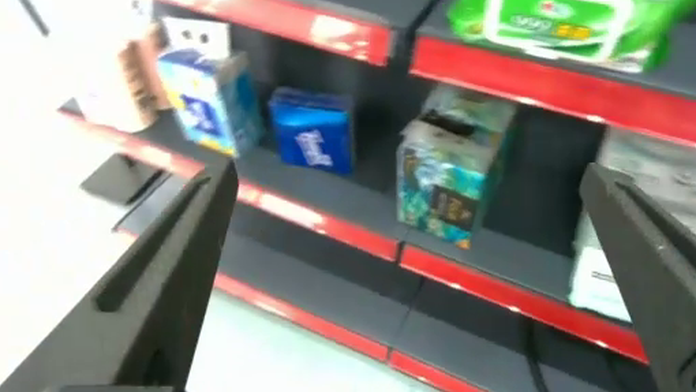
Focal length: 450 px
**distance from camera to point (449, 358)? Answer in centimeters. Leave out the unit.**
100.0

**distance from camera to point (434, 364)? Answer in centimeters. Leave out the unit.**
99.6

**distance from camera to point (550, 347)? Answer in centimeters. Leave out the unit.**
100.2

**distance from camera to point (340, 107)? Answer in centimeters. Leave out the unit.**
79.5

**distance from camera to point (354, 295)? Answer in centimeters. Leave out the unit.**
112.3

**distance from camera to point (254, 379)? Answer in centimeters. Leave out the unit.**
118.8

